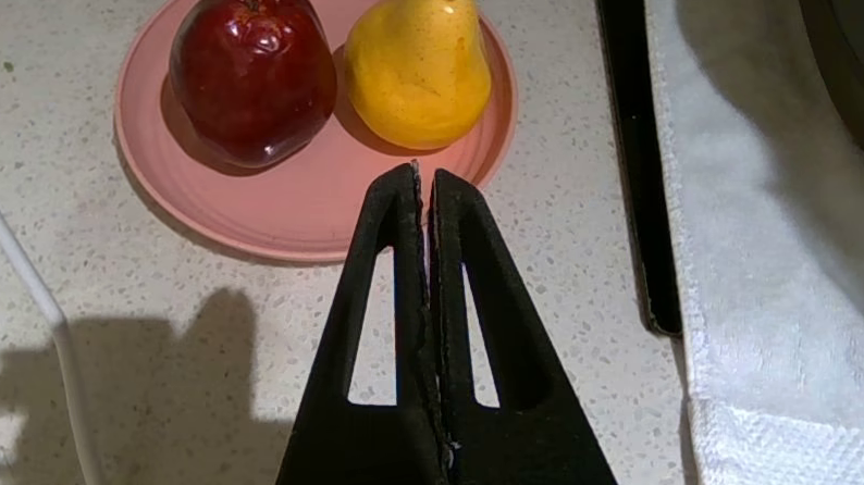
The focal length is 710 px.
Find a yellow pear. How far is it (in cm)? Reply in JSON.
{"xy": [415, 45], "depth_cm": 30.3}
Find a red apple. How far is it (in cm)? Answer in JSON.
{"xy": [250, 50], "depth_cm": 29.0}
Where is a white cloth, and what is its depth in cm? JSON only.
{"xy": [860, 295], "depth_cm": 31.8}
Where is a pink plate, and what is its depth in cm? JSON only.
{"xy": [280, 213], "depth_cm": 34.3}
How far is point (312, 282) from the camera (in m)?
0.331
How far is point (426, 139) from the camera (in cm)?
33.9
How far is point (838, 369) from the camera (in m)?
0.303
